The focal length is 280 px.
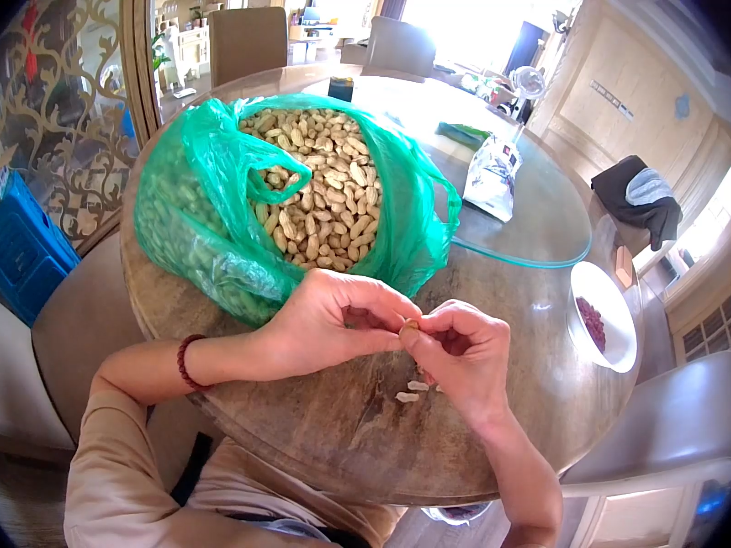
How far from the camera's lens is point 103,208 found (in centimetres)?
88.9

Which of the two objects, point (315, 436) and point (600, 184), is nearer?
point (315, 436)

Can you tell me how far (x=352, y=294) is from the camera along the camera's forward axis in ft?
0.618

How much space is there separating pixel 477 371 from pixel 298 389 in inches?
6.75

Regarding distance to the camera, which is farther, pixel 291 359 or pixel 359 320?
pixel 359 320

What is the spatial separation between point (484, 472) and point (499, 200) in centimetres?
38.1

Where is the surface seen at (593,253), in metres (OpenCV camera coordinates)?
(0.588, -0.056, 0.545)

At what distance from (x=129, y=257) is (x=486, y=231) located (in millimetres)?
565

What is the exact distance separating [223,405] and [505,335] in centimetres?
26.3

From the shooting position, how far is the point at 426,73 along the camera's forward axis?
1.340m

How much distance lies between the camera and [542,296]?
405mm

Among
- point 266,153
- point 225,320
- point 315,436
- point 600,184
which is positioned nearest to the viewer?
point 266,153

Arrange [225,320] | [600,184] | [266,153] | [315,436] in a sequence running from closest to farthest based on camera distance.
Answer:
[266,153]
[315,436]
[225,320]
[600,184]

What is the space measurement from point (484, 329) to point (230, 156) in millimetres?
252

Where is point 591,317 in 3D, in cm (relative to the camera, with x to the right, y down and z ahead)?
(40.4, 7.3, 37.5)

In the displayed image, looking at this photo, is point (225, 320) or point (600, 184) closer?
point (225, 320)

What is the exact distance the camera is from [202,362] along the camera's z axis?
0.608 ft

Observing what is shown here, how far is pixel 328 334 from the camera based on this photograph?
0.189 meters

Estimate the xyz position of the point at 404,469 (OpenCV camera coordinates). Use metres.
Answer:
(0.041, 0.195, 0.231)

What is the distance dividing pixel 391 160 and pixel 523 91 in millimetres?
2196

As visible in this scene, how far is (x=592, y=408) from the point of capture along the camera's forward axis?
0.296m

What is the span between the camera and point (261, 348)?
7.25 inches

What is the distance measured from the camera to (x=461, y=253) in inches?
16.40
